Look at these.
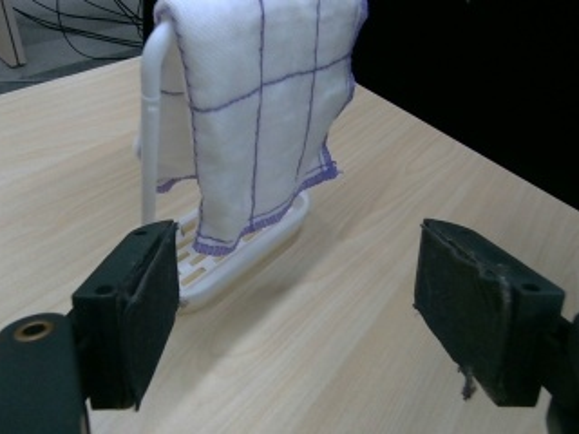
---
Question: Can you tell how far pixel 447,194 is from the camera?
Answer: 0.443 meters

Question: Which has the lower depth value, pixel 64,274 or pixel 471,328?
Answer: Pixel 471,328

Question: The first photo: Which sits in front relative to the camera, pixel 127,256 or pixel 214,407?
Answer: Pixel 127,256

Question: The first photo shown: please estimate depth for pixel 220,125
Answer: 0.165 meters

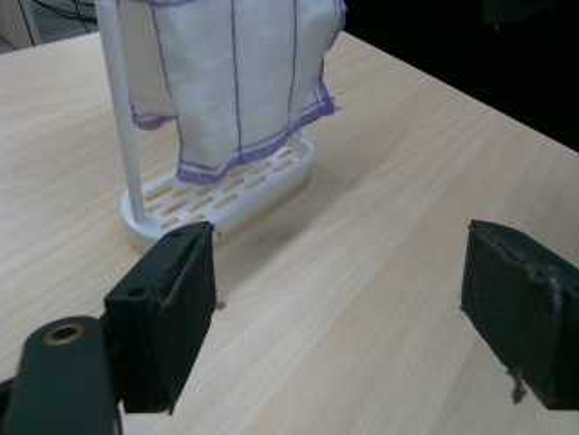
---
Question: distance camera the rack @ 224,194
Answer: 0.299 meters

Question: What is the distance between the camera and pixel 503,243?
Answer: 0.080 meters

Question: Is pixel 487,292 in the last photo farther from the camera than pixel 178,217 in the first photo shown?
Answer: No

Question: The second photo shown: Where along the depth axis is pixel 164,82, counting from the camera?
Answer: 0.206 meters

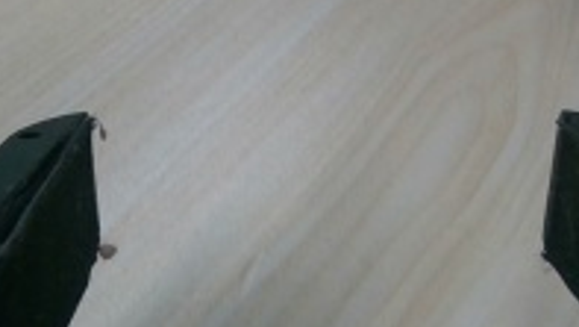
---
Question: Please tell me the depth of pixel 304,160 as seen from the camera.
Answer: 0.157 meters

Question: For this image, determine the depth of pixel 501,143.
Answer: 0.172 meters

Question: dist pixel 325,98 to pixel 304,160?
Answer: 0.021 meters

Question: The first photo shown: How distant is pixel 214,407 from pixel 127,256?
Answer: 0.195 meters

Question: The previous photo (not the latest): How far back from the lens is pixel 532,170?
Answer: 0.407 meters

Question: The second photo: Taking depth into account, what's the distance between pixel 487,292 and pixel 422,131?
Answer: 0.372 meters

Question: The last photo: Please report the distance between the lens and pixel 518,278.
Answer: 0.152 meters

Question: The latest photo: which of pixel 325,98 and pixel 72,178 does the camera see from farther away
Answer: Pixel 325,98

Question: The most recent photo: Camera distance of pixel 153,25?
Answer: 0.170 meters

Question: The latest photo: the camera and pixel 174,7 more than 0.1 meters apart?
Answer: Yes

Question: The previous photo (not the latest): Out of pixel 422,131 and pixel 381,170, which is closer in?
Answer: Pixel 381,170

